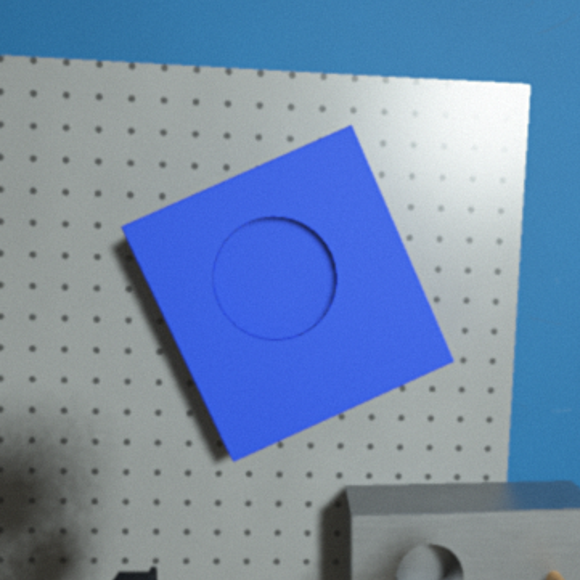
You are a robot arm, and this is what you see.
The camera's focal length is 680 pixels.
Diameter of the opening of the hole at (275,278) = 4 centimetres
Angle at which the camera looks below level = 87°
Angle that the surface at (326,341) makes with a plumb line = 90°
